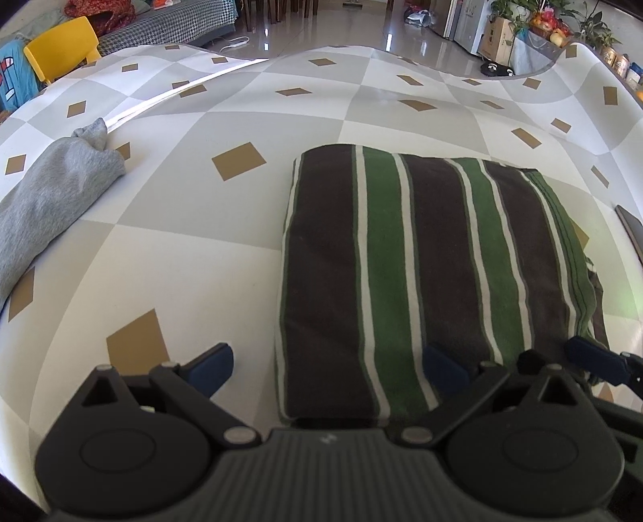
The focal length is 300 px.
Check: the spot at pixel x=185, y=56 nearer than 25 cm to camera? no
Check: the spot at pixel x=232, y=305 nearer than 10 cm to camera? no
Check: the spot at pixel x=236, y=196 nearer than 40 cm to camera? yes
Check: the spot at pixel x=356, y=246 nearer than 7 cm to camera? no
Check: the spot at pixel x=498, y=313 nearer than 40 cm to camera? yes
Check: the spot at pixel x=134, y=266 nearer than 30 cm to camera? yes
